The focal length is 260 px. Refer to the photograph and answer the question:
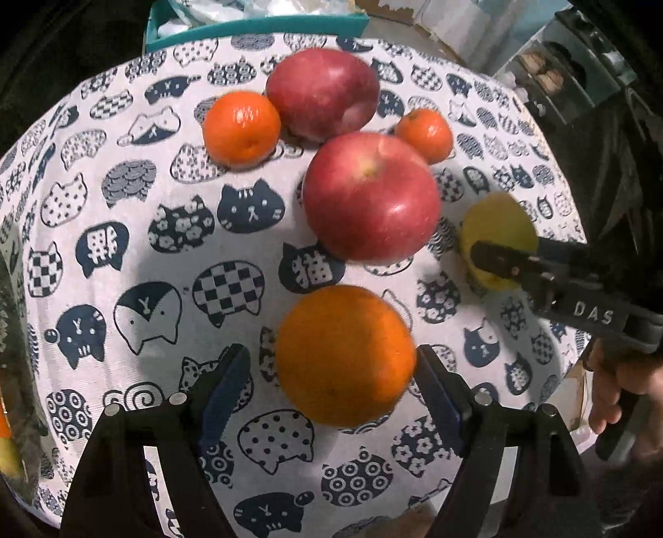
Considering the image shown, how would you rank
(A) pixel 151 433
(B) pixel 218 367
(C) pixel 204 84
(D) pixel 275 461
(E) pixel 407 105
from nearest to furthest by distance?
(A) pixel 151 433 → (B) pixel 218 367 → (D) pixel 275 461 → (C) pixel 204 84 → (E) pixel 407 105

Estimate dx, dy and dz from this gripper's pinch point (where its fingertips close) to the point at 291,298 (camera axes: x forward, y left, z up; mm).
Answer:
(11, 22, 24)

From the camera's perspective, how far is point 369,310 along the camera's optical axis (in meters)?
0.100

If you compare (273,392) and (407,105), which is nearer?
(273,392)

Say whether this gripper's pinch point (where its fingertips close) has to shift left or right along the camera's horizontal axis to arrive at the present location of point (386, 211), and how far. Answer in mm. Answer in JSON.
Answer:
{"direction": "right", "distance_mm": 25}

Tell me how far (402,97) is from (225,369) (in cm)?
26.5

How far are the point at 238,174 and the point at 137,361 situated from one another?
0.126 meters

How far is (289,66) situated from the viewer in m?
0.107

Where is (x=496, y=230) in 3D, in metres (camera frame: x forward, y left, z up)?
(0.142, -0.112, 0.033)

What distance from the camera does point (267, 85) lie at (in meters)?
0.120

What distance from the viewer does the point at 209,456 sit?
102mm

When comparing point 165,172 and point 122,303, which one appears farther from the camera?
point 165,172

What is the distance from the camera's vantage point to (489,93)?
0.226 metres

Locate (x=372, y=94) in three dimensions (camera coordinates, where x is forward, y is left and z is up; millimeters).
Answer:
(130, -27, 118)

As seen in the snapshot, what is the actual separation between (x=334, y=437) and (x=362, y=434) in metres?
0.016

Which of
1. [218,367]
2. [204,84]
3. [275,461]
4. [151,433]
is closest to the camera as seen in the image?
[151,433]

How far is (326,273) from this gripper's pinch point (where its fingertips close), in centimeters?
4.3

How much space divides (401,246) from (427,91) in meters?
0.221

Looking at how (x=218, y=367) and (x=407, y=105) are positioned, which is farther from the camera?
(x=407, y=105)

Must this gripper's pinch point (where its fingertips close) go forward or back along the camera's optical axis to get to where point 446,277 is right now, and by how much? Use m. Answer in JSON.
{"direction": "forward", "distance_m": 0.044}

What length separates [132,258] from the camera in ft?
0.363

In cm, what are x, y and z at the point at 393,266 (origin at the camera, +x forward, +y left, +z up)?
(16.5, -4.2, 0.9)

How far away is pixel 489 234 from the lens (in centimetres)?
14.5

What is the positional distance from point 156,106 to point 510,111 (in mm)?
432

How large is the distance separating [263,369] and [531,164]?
382 mm

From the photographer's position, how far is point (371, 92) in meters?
0.127

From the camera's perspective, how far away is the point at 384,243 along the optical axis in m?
0.111
